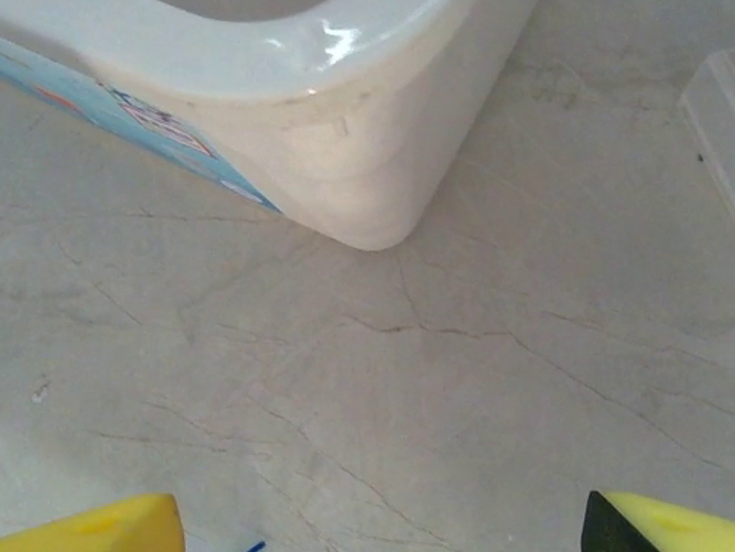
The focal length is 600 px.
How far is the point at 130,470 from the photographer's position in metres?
0.25

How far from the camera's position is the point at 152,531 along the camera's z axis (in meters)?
0.08

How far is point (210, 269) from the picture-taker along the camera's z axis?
0.869 ft

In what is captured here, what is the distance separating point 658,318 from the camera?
23.3 centimetres

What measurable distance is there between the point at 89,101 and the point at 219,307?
0.10 meters

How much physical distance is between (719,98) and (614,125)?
42 mm

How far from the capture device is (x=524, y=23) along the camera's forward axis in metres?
0.26

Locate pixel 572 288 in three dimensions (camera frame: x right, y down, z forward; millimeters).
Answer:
(83, 5, 241)

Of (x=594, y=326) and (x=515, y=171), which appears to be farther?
(x=515, y=171)

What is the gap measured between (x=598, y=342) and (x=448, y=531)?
94mm

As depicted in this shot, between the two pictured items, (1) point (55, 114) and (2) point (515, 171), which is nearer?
(2) point (515, 171)

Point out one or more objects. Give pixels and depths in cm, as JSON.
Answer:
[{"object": "white bin", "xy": [367, 160], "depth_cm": 14.9}]

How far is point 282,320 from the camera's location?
25.4 cm

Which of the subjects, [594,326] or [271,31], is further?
[594,326]

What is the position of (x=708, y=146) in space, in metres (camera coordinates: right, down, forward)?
(0.139, -0.053, 0.242)

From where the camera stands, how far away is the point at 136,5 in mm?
90

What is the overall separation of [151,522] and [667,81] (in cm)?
26.5

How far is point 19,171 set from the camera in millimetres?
292
